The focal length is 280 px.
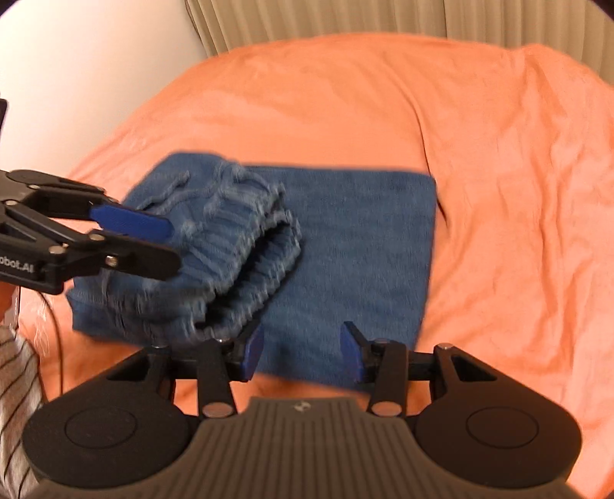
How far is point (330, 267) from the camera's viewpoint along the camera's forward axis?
0.260m

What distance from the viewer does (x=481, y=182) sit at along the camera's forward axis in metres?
0.281

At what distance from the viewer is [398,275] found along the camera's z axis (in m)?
0.241

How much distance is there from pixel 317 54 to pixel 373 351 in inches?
30.57

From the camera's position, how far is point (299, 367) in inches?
8.41

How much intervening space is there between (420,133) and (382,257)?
0.219 metres

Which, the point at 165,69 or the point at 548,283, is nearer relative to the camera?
the point at 548,283

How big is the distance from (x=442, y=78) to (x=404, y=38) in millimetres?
311

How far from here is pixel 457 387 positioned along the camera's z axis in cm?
6.3

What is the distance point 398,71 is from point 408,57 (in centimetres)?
10.0

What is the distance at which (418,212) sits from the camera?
272mm

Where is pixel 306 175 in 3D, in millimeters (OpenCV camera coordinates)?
(-4, -105, 338)

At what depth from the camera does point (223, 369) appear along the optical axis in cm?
7.7

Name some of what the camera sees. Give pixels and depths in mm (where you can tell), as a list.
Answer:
- orange bedspread [499,172]: 282 mm
- striped sleeve [15,384]
- elastic waistband [250,234]
- pants [345,245]: 270 mm

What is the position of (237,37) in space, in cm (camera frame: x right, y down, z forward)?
(-41.5, -130.1, 124.9)

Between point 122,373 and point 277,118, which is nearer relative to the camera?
point 122,373

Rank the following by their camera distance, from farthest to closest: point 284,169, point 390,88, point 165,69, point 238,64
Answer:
point 165,69
point 238,64
point 390,88
point 284,169

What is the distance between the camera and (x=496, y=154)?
11.71 inches
